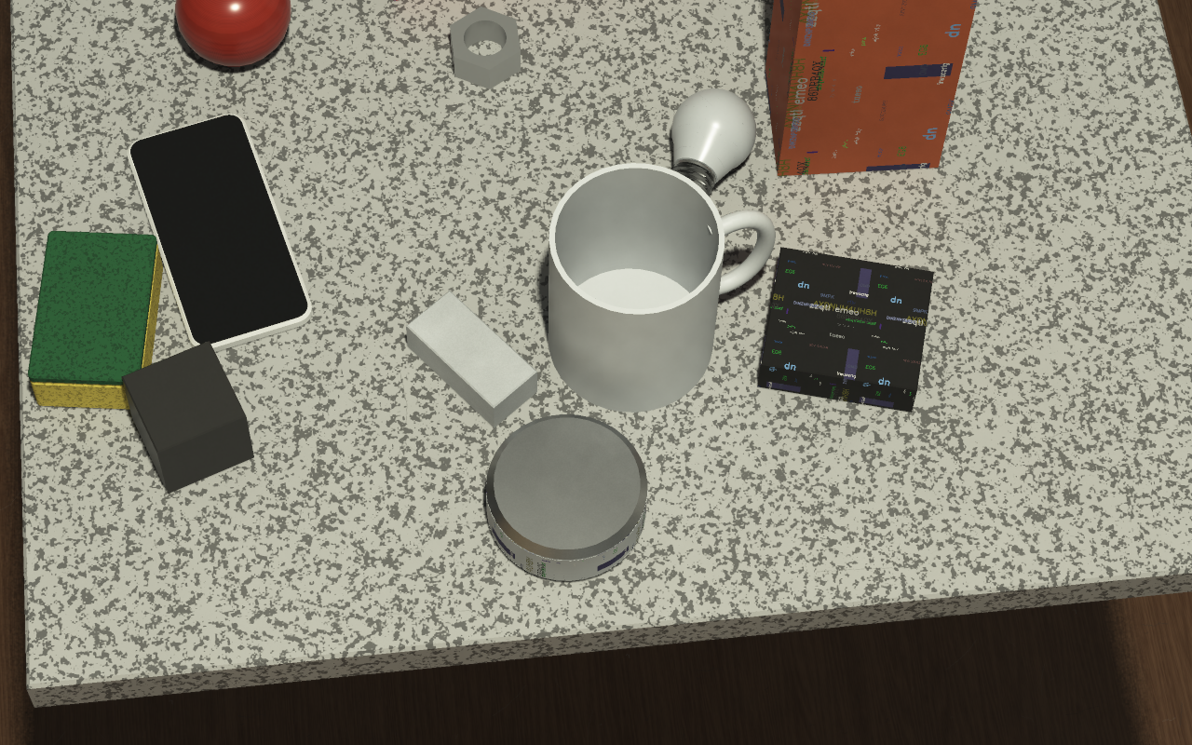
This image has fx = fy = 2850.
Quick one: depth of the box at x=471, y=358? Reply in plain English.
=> The box at x=471, y=358 sits about 5.1 ft away.
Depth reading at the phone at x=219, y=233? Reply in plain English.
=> It's roughly 5.2 ft from the lens.
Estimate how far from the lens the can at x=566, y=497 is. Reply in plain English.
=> Its depth is about 4.9 ft.
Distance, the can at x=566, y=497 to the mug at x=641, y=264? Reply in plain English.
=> They're about 0.5 ft apart.
